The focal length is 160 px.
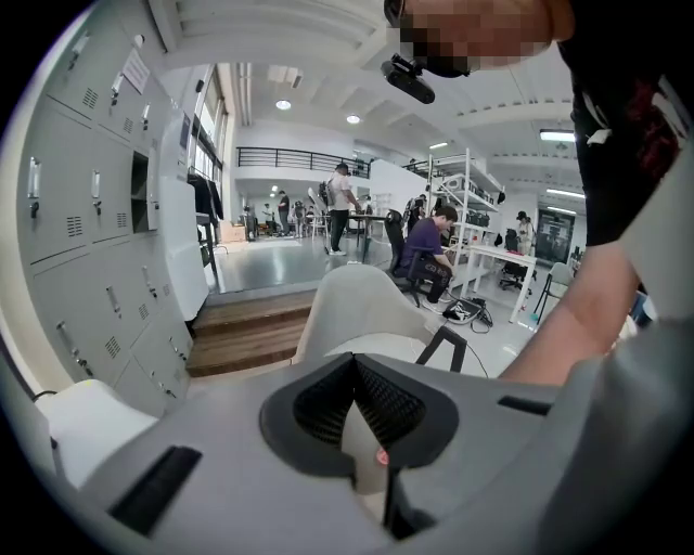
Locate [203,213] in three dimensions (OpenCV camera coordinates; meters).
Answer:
(-2.129, -0.911, 1.845)

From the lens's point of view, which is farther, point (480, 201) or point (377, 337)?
point (480, 201)

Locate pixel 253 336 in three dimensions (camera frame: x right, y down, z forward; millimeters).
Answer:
(-737, 477, 1116)

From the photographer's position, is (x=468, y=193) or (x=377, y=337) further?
(x=468, y=193)

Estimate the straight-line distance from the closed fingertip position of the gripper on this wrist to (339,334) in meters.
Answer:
0.465

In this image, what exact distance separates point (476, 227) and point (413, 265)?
1317 mm

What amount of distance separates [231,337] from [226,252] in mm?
2676

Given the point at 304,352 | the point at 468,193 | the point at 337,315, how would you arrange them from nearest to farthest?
the point at 304,352 < the point at 337,315 < the point at 468,193

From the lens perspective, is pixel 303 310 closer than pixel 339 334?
No

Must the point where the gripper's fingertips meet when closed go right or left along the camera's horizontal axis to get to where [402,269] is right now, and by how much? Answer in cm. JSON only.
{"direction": "right", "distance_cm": 59.8}

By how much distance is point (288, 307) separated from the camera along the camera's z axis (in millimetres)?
1397

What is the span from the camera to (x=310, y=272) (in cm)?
200.1

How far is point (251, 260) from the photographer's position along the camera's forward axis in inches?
95.82

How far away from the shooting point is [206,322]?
3.443 ft

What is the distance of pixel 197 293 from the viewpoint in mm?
1067

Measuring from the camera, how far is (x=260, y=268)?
2100 mm

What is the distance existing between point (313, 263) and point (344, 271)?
6.187 feet

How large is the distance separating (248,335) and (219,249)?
9.390 ft

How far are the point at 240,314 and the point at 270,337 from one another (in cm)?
35.9

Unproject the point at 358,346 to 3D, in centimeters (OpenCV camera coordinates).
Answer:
(7.8, 57.7, 125.6)

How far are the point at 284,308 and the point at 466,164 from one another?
2635 mm

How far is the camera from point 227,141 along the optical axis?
3548 millimetres

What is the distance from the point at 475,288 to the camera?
88.16 inches

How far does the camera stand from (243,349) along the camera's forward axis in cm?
98.0

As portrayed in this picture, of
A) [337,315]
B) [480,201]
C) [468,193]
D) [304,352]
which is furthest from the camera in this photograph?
[480,201]

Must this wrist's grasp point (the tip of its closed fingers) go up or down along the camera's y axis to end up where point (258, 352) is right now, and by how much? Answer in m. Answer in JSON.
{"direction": "down", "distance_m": 0.481}

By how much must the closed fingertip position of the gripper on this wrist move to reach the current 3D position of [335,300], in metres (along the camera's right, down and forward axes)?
(-0.050, 0.030, 0.414)
